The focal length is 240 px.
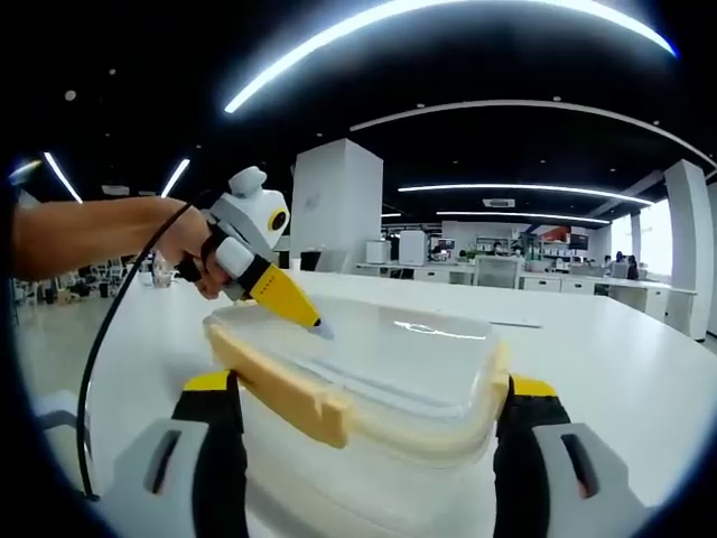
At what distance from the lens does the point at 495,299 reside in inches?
26.52

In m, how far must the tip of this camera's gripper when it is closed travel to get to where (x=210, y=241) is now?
0.18

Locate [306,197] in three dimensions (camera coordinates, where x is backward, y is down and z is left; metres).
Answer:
(-3.448, -1.168, 1.011)

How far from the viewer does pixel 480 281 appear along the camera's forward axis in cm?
210.5

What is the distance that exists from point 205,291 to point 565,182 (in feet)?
18.06

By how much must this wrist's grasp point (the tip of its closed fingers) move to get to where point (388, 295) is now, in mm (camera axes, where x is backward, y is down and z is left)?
(-609, 14, -40)

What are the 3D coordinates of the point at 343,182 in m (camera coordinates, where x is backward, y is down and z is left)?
(-3.089, -1.257, 0.390)

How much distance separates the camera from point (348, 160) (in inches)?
123.64

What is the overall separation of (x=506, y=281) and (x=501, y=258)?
228 mm

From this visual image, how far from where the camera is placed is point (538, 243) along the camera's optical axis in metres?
4.57

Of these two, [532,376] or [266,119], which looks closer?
[532,376]

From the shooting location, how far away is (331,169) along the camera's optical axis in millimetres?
3199

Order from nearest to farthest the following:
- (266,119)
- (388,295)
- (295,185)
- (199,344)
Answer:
(199,344) → (388,295) → (266,119) → (295,185)

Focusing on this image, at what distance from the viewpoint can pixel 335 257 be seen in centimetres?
212.1

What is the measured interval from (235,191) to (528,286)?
242.3 centimetres

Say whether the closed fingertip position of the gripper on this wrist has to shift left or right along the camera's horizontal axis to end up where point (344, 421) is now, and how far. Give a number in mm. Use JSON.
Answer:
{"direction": "left", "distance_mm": 21}

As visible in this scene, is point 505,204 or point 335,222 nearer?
point 335,222

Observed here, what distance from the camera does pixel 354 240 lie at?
3.31m

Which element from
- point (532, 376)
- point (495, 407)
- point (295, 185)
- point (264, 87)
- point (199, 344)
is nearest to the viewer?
point (495, 407)

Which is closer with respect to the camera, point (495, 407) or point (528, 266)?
point (495, 407)

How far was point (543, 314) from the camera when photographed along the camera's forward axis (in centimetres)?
46.9

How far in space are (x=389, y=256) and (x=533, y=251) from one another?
12.844ft

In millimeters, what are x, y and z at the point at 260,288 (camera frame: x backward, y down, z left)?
(-150, 11, 76)

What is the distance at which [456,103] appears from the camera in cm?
219.5

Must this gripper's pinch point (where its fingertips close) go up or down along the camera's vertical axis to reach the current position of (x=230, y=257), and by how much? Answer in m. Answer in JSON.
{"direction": "up", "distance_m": 0.067}

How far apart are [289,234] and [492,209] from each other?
4366 millimetres

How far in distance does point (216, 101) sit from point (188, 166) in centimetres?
211.0
